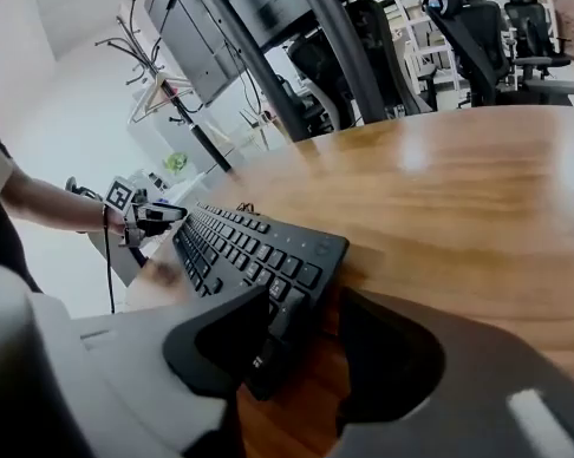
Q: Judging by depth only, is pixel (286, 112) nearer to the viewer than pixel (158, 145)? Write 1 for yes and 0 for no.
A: 1
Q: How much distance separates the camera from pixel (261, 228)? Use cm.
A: That's 15.6 centimetres.
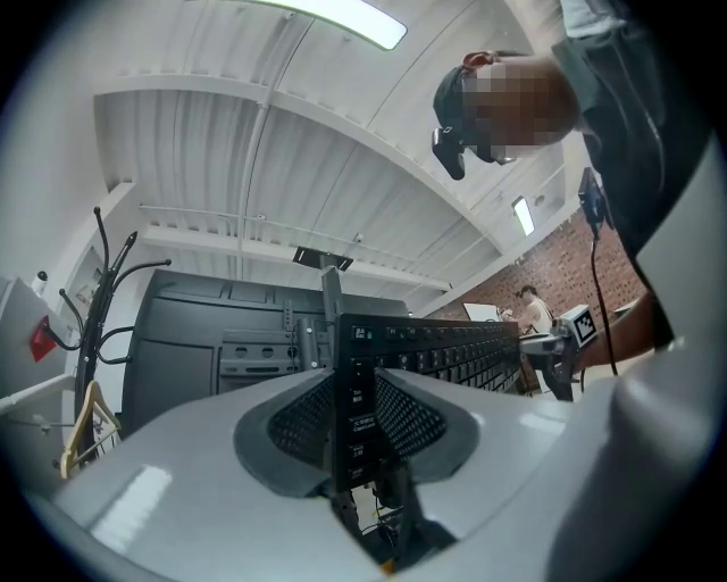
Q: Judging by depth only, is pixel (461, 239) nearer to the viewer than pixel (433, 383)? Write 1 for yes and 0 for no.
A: 0
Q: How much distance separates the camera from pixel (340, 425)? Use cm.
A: That's 10.4 centimetres.
